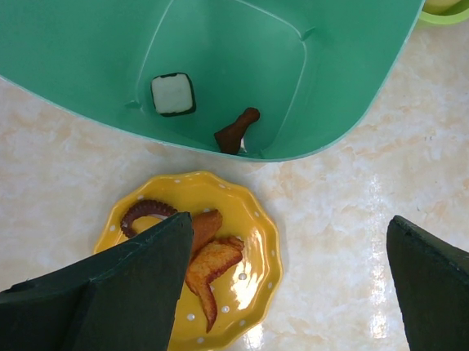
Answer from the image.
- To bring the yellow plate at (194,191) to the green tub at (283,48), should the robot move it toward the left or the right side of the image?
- right
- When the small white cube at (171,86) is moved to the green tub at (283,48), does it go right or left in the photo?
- right
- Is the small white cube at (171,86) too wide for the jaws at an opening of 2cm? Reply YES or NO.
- YES
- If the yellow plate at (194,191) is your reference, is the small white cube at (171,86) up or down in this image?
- up
